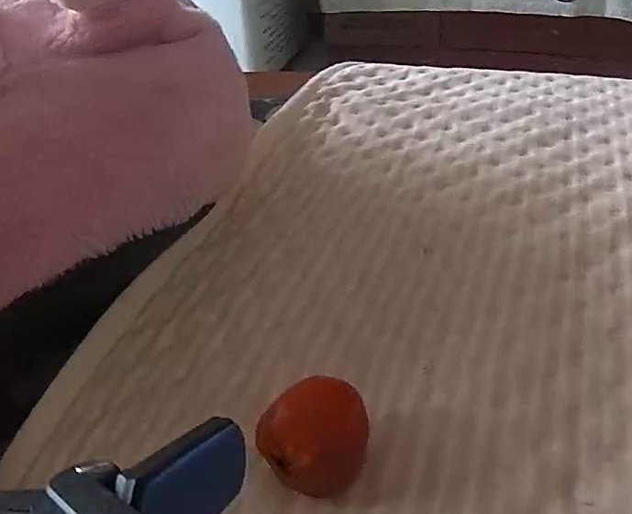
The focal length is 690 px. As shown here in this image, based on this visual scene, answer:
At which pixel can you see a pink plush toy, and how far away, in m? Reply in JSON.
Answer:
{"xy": [49, 121], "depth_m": 0.261}

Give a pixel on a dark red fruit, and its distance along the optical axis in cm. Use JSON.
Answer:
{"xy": [315, 436], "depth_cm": 19.5}

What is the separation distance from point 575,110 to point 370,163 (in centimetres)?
15.4

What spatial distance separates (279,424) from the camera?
7.79 inches

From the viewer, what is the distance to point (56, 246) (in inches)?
10.01

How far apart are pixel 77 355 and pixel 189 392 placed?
0.172ft

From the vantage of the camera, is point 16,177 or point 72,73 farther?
point 72,73

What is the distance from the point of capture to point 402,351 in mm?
254

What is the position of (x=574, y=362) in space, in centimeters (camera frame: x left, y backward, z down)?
(-9.5, -23.9, 3.9)

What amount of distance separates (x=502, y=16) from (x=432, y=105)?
1366mm

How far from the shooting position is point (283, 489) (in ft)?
0.68

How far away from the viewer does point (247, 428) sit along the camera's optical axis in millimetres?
229

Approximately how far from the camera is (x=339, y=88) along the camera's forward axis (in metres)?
0.49

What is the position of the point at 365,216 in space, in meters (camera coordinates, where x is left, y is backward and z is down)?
(-0.024, -0.336, -0.020)

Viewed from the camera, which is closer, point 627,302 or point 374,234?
point 627,302

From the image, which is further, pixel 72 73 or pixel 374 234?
pixel 374 234

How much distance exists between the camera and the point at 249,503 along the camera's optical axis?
203 mm

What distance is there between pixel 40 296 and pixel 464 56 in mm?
1667

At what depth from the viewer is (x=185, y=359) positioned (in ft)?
0.85
